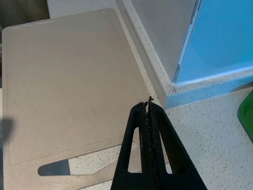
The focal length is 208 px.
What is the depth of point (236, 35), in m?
0.265
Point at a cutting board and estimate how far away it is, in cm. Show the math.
Location: (64, 87)
Opposite edges: (2, 119), (151, 91)
Apparent span = √((151 − 2)² + (119 − 91)²) = 152 px
True span ≈ 25.5 cm
Depth = focal length × true span / apparent span = 208 × 25.5 / 152 = 34.9 cm
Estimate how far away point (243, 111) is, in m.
0.345
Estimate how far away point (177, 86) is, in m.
0.322
